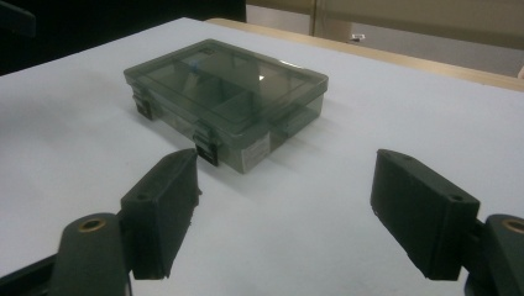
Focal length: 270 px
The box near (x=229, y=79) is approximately 21.5 centimetres in width.
